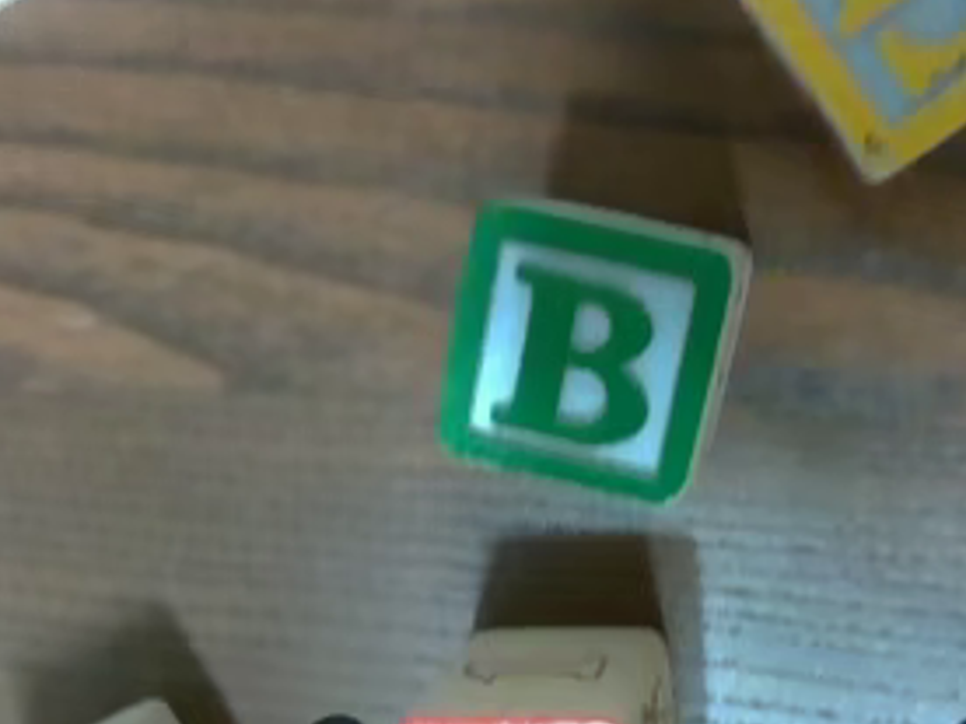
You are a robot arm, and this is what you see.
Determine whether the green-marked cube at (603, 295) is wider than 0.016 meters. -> yes
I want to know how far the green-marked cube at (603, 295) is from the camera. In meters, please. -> The depth is 0.126 meters.
